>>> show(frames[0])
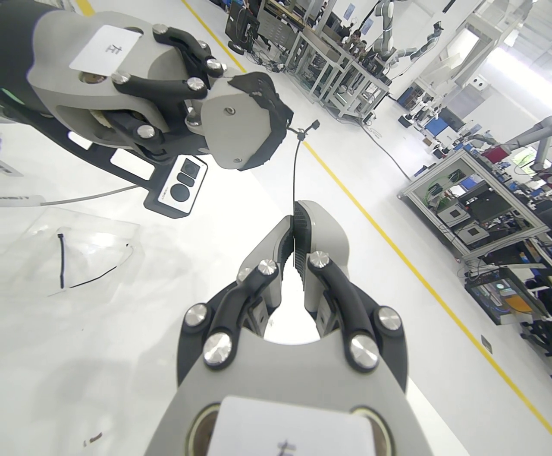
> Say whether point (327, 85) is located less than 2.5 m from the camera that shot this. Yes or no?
no
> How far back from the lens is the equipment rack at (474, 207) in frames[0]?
That's 2.57 m.
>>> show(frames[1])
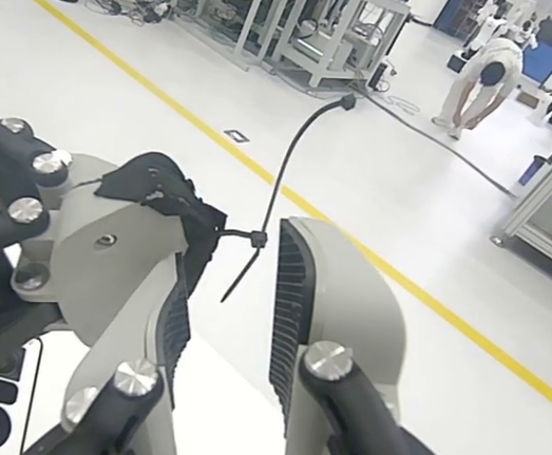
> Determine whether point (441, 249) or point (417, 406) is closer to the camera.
That's point (417, 406).
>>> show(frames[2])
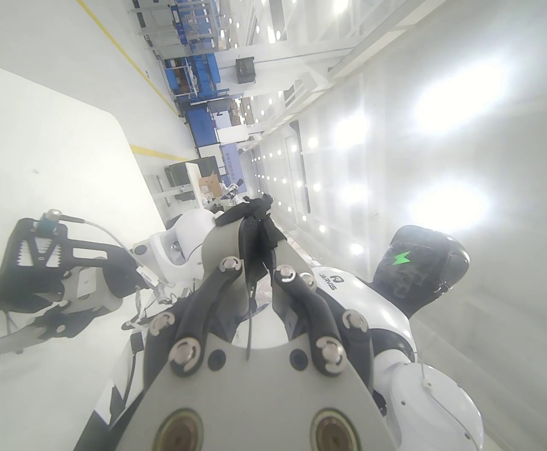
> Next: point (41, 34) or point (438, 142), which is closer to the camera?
Point (41, 34) sits closer.
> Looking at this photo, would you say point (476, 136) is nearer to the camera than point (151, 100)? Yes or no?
yes
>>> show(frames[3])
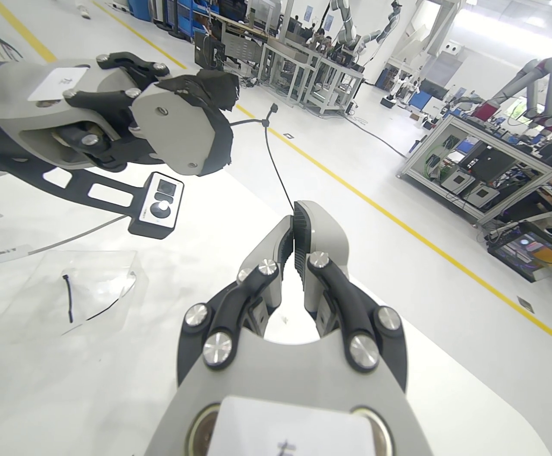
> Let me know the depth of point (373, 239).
That's 1.67 m.
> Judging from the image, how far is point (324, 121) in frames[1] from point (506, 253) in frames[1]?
Around 1.46 m, point to point.
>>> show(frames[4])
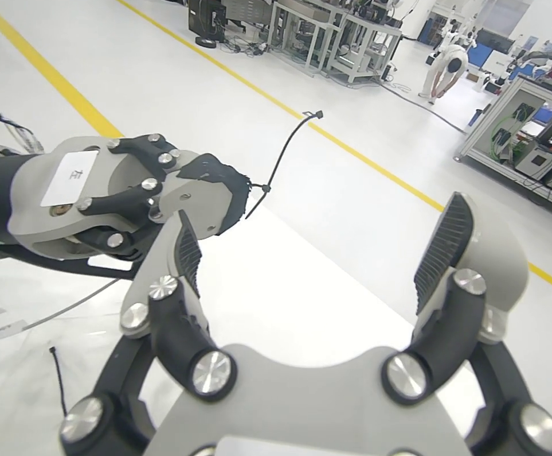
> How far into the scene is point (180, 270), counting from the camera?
Close to 0.10 m.
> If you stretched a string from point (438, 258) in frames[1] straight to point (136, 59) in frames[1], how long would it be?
Just about 2.11 m.
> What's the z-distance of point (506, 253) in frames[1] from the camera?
It's 2.93 m away.
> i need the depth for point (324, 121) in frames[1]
Looks like 3.43 m.
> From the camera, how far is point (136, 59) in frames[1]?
Approximately 2.89 m.
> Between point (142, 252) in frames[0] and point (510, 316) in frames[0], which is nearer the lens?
It looks like point (142, 252) in frames[0] is nearer.
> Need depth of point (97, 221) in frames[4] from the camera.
I'd say 0.16 m.
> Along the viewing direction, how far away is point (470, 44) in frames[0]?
I'd estimate 4.28 m.
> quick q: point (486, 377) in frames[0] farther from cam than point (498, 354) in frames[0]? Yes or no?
no
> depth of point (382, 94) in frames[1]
Close to 4.63 m.
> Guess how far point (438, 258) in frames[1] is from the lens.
It's 2.51 m away.
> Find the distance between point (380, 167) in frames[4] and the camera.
Somewhere near 2.08 m.
